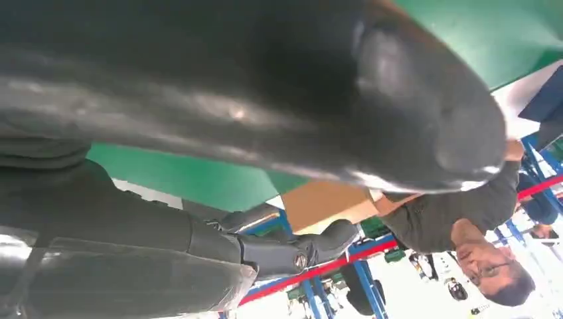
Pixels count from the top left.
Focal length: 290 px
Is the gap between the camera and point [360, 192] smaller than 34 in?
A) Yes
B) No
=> A)
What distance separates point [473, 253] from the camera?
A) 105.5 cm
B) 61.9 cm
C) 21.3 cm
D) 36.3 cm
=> A)
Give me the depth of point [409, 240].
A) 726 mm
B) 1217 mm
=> B)
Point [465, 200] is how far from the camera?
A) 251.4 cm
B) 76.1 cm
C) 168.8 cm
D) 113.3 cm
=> D)
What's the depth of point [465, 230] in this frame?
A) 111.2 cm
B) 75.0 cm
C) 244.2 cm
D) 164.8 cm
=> A)
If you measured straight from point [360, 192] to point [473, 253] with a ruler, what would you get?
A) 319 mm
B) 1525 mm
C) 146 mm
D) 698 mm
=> D)
